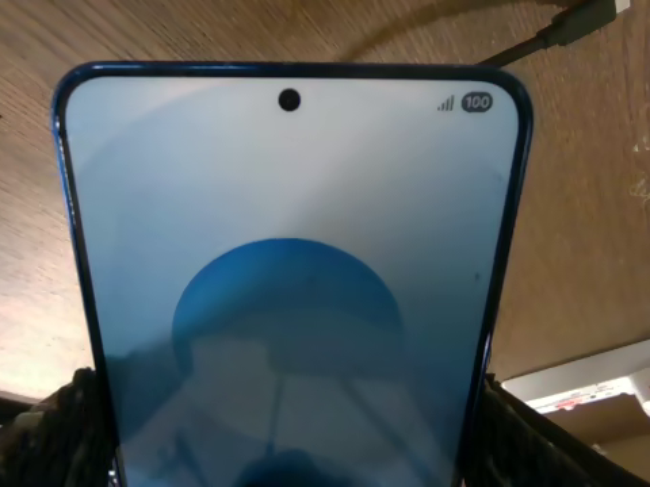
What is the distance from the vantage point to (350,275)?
79 millimetres

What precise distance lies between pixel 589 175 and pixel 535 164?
3.3cm

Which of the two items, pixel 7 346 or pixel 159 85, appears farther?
pixel 7 346

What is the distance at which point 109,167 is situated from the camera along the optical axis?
7.0 cm

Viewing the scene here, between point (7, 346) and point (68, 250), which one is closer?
point (68, 250)

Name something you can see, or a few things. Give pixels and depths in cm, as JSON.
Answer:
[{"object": "phone", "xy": [291, 271], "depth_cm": 7.8}]

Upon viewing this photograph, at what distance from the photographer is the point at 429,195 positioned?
0.073 m

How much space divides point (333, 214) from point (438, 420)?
0.050 meters

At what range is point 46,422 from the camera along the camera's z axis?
0.067m

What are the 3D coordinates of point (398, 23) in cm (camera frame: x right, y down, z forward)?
(2.6, -7.7, 15.5)

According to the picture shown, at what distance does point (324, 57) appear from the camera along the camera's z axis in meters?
0.161

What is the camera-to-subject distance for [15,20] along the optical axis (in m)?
0.136

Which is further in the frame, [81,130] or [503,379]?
[503,379]

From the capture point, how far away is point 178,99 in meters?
0.067

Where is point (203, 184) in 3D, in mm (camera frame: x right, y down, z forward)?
(-20, -10, 72)

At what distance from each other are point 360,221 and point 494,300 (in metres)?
0.029

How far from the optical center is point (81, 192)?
2.83 inches
